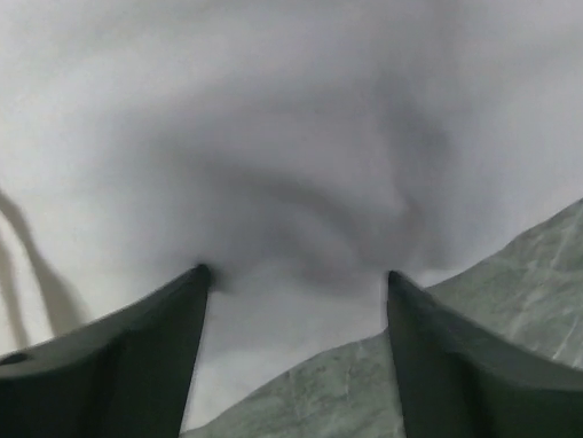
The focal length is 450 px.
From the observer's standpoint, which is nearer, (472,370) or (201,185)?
(472,370)

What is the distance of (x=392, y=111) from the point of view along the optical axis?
0.133 m

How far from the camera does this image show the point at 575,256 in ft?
0.562

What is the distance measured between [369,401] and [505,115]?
0.134 meters

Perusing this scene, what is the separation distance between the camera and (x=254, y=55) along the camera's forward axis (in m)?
0.120

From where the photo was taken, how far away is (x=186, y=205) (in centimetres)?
13.9

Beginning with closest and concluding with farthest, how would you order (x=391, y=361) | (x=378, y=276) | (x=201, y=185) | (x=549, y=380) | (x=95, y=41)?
(x=549, y=380) < (x=95, y=41) < (x=201, y=185) < (x=378, y=276) < (x=391, y=361)

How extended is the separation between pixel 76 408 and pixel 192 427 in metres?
0.133

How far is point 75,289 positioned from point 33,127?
54 millimetres

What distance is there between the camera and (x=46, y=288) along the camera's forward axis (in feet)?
0.483

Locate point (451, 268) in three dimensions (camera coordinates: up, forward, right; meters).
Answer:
(-0.019, 0.165, 0.060)

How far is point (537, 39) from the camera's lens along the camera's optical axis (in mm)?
127

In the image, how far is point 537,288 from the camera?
17.7 centimetres

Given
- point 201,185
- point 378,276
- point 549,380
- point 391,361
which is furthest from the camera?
point 391,361

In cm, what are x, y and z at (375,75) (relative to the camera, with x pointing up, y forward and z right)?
(4.1, 12.7, 2.4)

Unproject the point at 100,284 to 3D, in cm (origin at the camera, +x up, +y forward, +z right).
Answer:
(-2.2, 14.9, -6.3)

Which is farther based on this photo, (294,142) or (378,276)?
(378,276)

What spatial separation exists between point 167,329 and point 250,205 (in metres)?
0.047

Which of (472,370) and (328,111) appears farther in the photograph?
(328,111)

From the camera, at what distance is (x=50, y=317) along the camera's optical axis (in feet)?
0.502

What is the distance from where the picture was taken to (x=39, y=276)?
14.5 centimetres

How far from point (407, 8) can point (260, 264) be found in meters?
0.090
